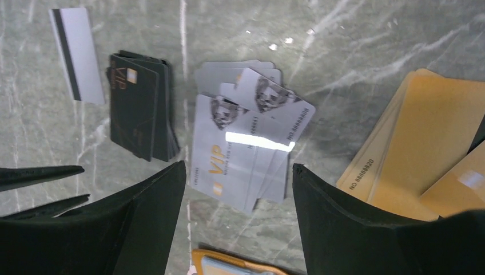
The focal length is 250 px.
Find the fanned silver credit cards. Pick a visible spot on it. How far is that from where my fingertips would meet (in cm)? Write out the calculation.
Where the fingertips would meet: at (237, 167), depth ~ 14.9 cm
Fanned silver credit cards: at (246, 143), depth ~ 18.2 cm
Forward = object depth - fingertip depth = 18.2 - 14.9 = 3.3 cm
Right of the fingertips ~ 0.5 cm
Down from the fingertips ~ -1.3 cm
Distance = sqrt(forward**2 + right**2 + down**2) = sqrt(3.3**2 + 0.5**2 + (-1.3)**2) = 3.6 cm
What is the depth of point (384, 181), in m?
0.151
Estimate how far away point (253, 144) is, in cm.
18.0
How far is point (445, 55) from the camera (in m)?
0.121
